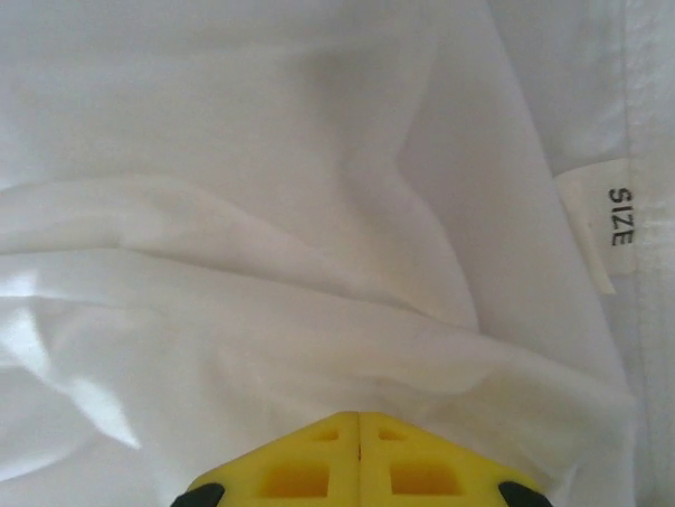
Looking at the image, how far left or right of the fingertips is the white cloth at (282, 215)? Give it in metres.
Left 0.019 metres
Find the gripper-frame vertical offset from the pointing axis to the white cloth at (282, 215). Give it in metres.
Up 0.037 metres
What's the approach-axis offset to the white cloth at (282, 215) from the fingertips? Give it in metres.
0.035 metres
Which way, up or down in its own camera frame, should the end effector shift to point directly at the size label at (597, 195)?
Up
Compared with the jaws, is the size label at (597, 195) on the left or the right?
Right
